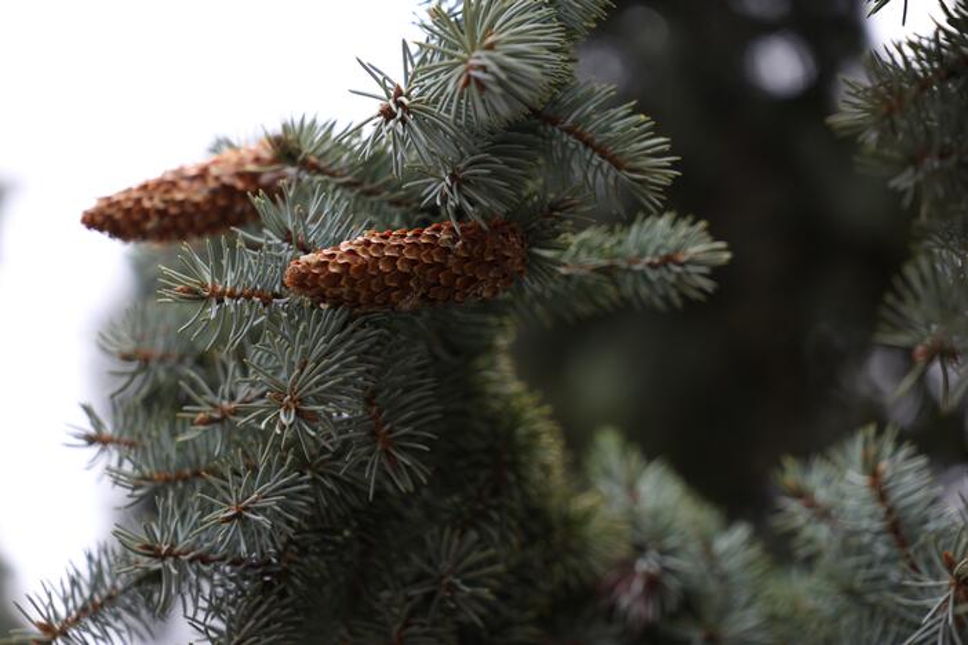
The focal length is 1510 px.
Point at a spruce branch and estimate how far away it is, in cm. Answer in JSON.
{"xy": [639, 265], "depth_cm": 56.2}
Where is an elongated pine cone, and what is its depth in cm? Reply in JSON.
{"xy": [412, 268], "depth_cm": 48.9}
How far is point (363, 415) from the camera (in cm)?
50.4
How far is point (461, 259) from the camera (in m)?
0.493
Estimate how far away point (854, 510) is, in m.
0.605
